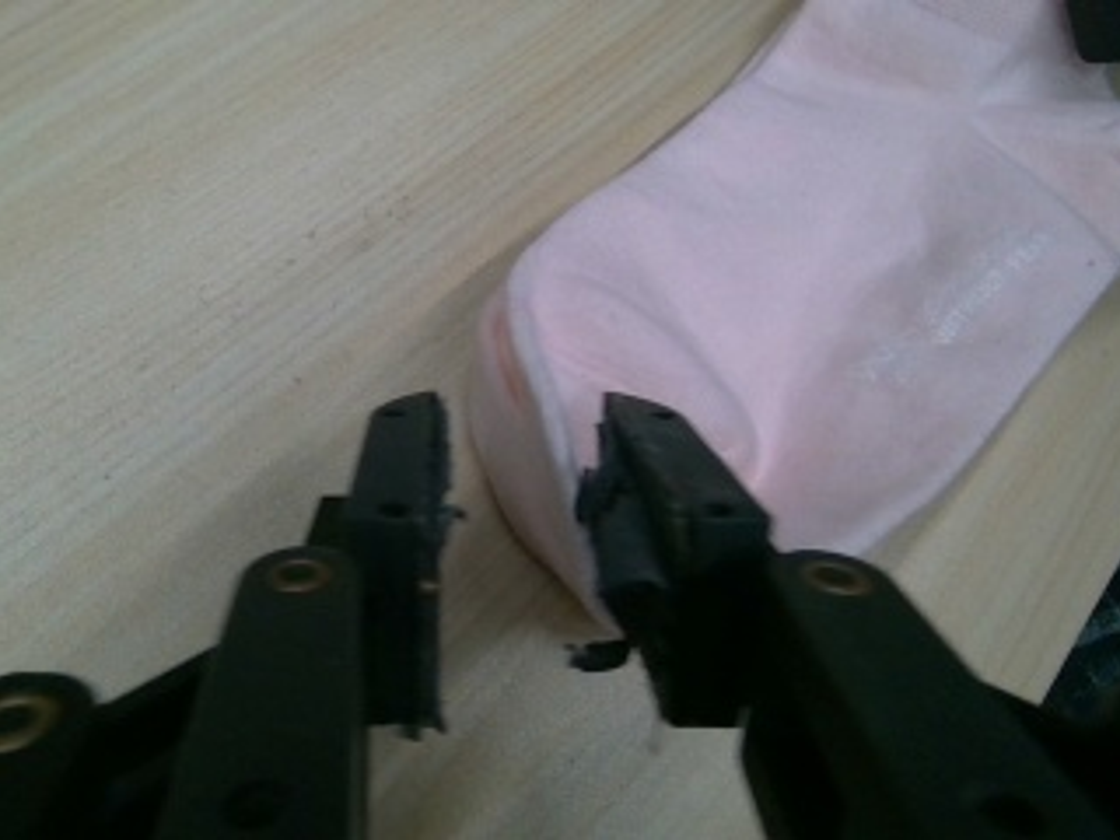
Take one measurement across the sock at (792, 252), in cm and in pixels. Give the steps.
Real span ≈ 8.3 cm
Edges: (684, 129), (972, 458)
Span in the image = √((972 − 684)² + (458 − 129)²) = 437 px
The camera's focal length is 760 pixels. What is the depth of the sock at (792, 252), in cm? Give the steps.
Distance from the camera = focal length × real span / span in the image = 760 × 8.3 / 437 = 14.4 cm
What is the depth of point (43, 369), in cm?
12.4
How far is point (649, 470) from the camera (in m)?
0.083
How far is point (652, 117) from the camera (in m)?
0.165
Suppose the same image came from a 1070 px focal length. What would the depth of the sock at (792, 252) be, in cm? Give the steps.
Distance from the camera = focal length × real span / span in the image = 1070 × 8.3 / 437 = 20.3 cm
